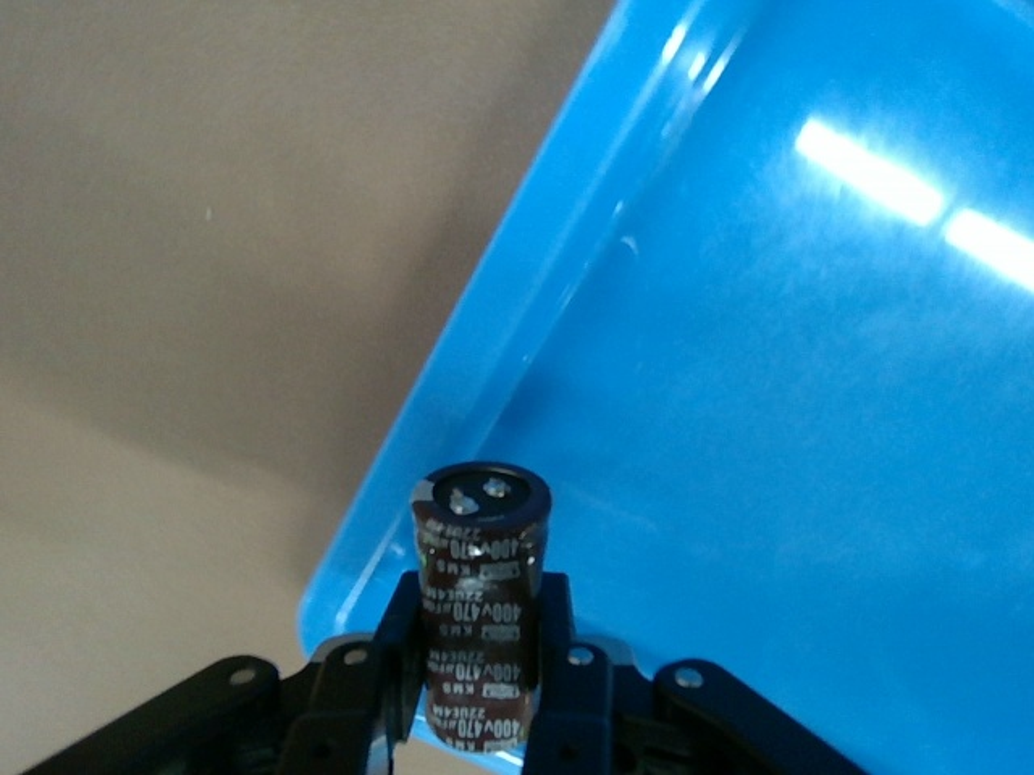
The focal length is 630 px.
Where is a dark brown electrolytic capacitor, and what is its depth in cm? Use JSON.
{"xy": [482, 548], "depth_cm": 12.4}
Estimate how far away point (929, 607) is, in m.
0.19
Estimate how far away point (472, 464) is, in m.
0.15
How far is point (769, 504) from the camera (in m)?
0.18
